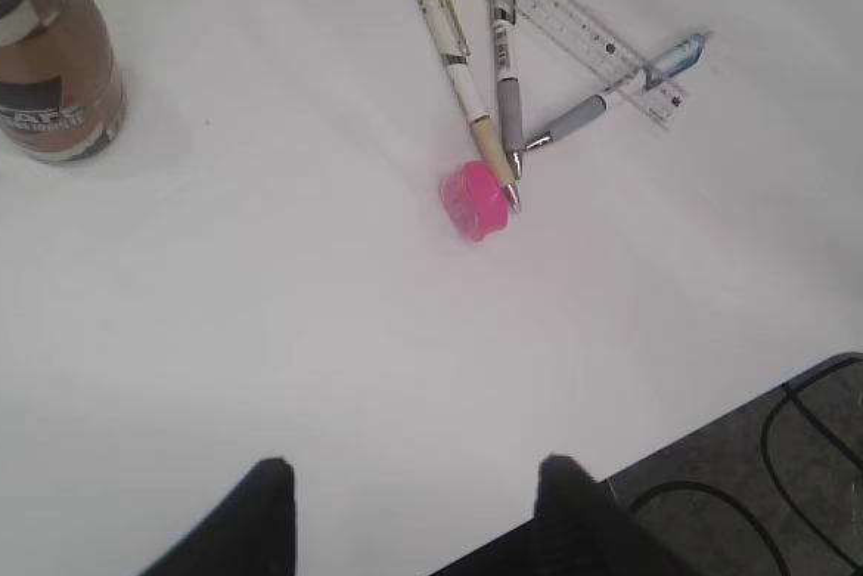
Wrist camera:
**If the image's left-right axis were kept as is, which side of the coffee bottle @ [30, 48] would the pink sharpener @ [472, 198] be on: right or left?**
right

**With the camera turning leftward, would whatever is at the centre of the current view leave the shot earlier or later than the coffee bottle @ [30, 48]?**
earlier

